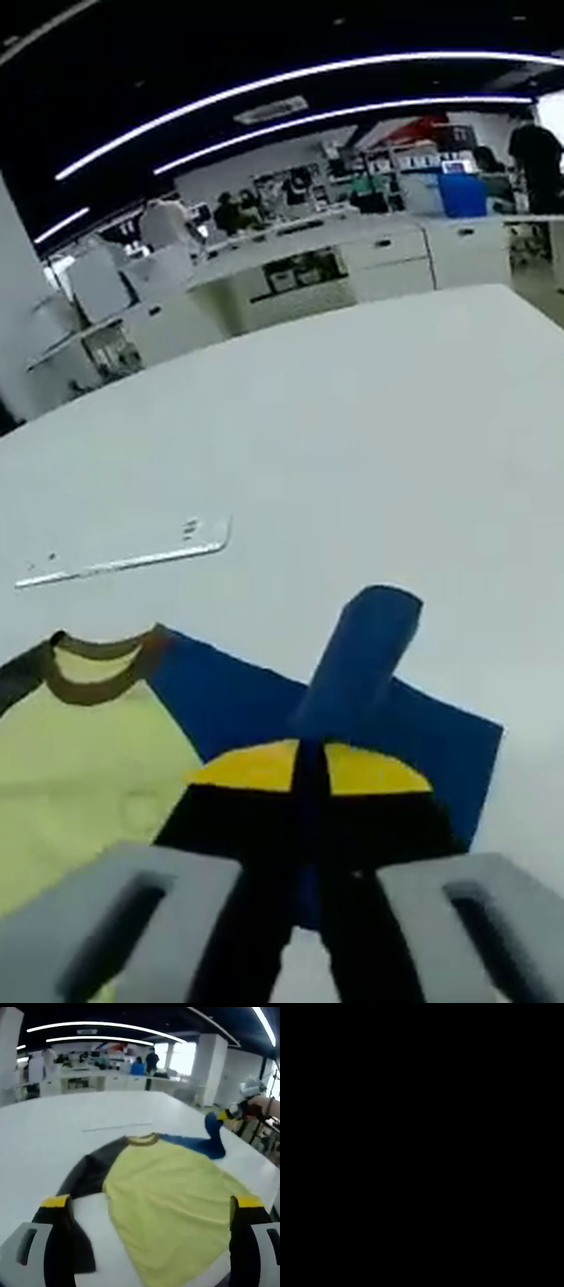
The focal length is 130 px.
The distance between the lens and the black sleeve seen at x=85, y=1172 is 12 inches.
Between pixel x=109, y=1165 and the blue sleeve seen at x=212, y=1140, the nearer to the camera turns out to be pixel x=109, y=1165.
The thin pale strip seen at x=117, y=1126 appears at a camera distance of 21 inches.
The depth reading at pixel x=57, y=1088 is 68 inches.
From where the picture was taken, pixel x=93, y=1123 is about 21 inches away.
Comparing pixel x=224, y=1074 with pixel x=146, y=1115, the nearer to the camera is pixel x=146, y=1115.
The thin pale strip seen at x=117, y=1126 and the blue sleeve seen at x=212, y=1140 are 15 inches apart.
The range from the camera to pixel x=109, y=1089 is 84 inches.
